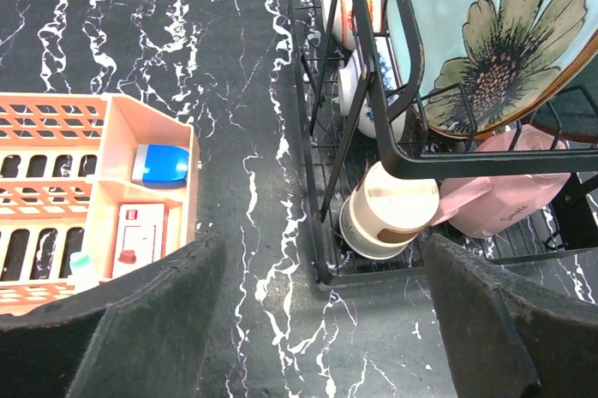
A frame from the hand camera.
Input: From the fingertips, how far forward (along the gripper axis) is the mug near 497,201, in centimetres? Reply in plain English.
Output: Counting only the direction the gripper points, the mug near 497,201 is ahead of the jaw tips by 12.3 centimetres.
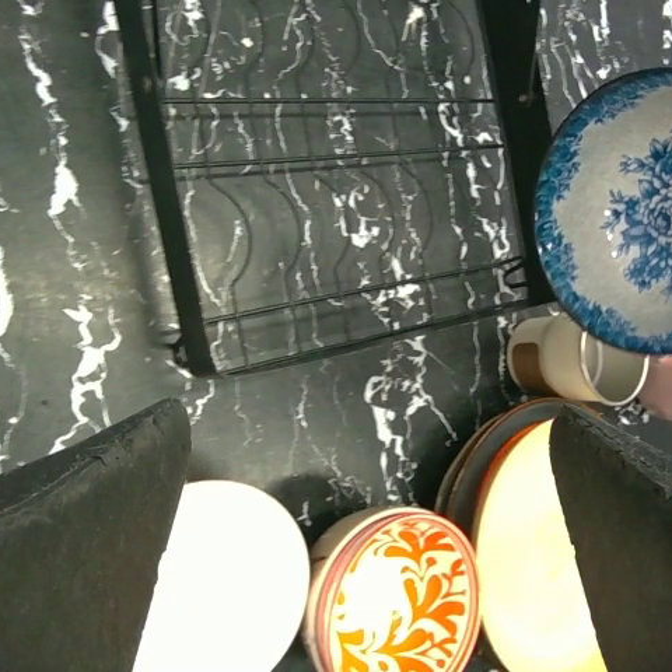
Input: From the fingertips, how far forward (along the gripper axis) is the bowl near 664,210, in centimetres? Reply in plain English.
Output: Counting only the direction the gripper points, the bowl near 664,210 is ahead of the jaw tips by 13.6 centimetres.
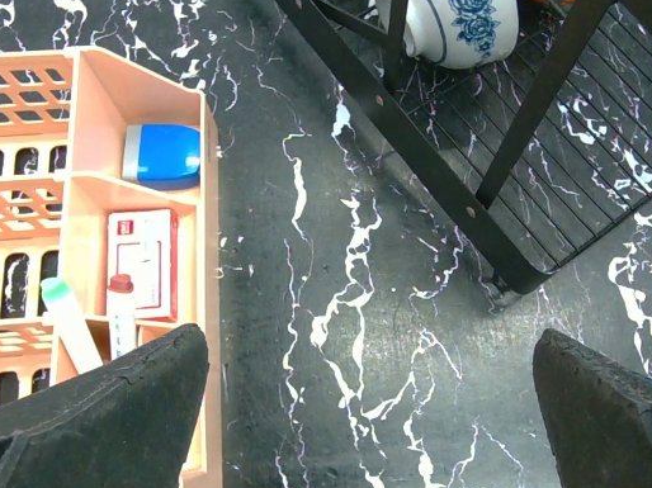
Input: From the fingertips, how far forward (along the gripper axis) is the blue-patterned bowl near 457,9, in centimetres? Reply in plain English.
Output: Counting only the direction the gripper points, the blue-patterned bowl near 457,9 is ahead of the jaw tips by 25.7 centimetres.
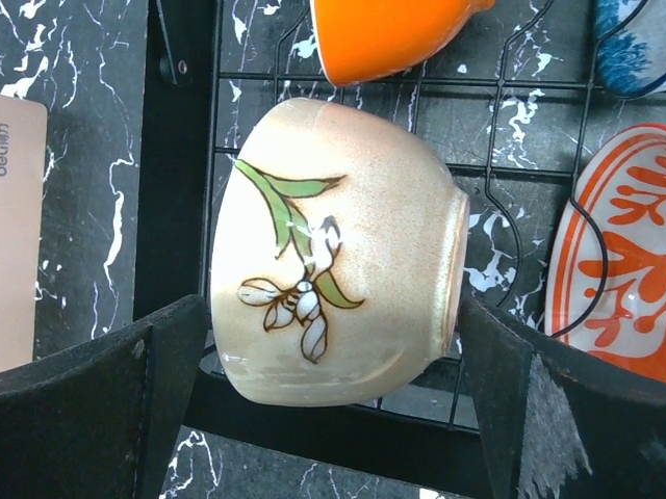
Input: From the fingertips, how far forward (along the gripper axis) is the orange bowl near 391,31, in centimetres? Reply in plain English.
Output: Counting only the direction the gripper points, the orange bowl near 391,31 is ahead of the jaw tips by 6.3 centimetres.
